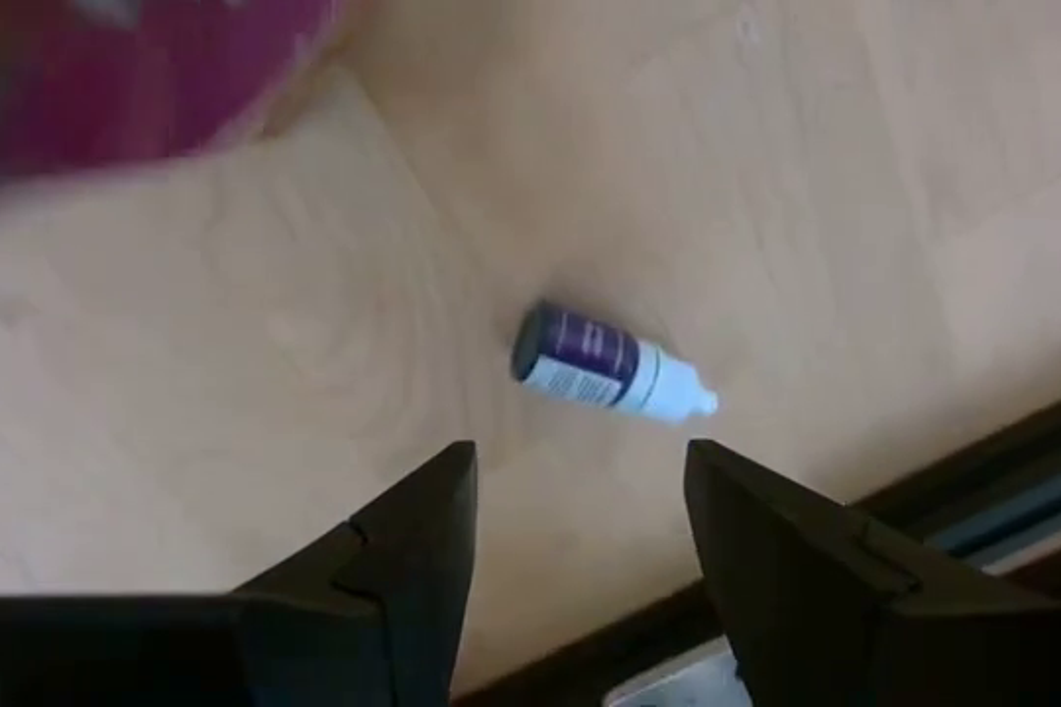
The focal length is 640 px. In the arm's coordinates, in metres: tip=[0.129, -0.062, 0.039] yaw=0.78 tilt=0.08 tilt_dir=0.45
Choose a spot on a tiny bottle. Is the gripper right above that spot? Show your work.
Tiny bottle: pixel (582, 362)
Where the gripper would land: (551, 379)
Offset right in the image ≈ 0.007 m
Offset up in the image ≈ 0.004 m
Image right, in the arm's axes = (cos(yaw), sin(yaw)) = (cos(0.78), sin(0.78)) = (0.711, 0.703)
Image up, in the arm's axes = (-sin(yaw), cos(yaw)) = (-0.703, 0.711)
Move = offset right × image right + offset up × image up = 0.007 × (0.711, 0.703) + 0.004 × (-0.703, 0.711) = (0.002, 0.008) m
Target = tip + move = (0.129, -0.062) + (0.002, 0.008) = (0.131, -0.054) m
Length of the move = √(0.002² + 0.008²) = 0.008 m
Lined up (within 0.02 m)? 0.008 < 0.02, so yes
